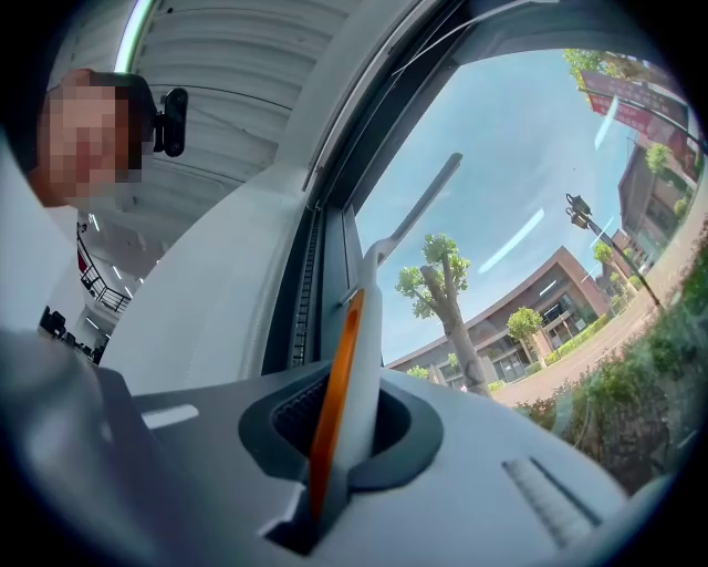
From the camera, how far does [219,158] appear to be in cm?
104.1

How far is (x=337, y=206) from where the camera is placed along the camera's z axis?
0.52 metres

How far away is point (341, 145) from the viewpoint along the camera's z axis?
373 mm

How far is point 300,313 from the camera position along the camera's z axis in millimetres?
241

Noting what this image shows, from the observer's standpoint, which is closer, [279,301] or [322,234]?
[279,301]

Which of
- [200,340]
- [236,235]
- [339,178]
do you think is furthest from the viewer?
[339,178]

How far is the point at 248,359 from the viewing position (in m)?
0.21

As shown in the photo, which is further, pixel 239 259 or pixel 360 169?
pixel 360 169

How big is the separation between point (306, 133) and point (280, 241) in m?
1.00

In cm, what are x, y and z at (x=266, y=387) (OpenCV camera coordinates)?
(-3.9, 5.0, 6.6)

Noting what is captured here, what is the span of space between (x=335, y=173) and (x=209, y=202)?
1.69m

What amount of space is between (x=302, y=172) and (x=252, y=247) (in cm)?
74.5

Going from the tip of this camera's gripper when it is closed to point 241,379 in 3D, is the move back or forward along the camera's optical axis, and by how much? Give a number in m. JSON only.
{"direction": "forward", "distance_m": 0.084}

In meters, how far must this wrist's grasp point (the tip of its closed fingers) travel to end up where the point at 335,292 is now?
0.18

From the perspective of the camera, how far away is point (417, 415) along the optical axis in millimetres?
54

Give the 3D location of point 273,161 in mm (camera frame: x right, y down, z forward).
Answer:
(-578, -905, 1055)

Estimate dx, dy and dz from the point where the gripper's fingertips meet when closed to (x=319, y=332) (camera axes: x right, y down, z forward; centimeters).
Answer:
(-3.5, 2.1, 11.8)

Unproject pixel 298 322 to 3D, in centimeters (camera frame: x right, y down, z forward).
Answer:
(-7.4, 6.2, 23.0)

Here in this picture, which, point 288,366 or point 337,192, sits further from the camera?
point 337,192

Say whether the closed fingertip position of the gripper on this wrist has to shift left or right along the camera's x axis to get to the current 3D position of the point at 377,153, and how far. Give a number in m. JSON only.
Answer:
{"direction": "right", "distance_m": 0.088}

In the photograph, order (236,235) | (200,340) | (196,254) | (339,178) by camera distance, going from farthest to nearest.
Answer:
(339,178), (236,235), (196,254), (200,340)

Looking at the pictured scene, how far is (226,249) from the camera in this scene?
30.8 cm

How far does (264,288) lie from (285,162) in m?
0.95

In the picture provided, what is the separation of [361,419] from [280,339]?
8.03 inches

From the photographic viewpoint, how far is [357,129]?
0.34 meters

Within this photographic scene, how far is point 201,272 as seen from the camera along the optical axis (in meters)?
0.25

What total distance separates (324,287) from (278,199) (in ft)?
1.44
